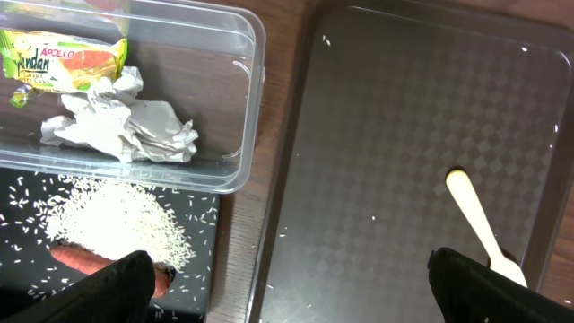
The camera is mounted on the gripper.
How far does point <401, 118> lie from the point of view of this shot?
Measured from the camera, point <401, 118> is 0.305 meters away.

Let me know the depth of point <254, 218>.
The depth of point <254, 218> is 0.315 meters.

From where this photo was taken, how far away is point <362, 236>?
In this image, the depth of point <362, 236> is roughly 0.316 meters.

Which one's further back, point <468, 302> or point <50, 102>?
Of point <468, 302> and point <50, 102>, the more distant from the viewpoint is point <50, 102>.

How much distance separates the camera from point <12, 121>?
Measured from the camera, point <12, 121> is 0.302 meters away.

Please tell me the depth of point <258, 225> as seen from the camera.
Relative to the camera, point <258, 225> sits at a depth of 0.316 meters.

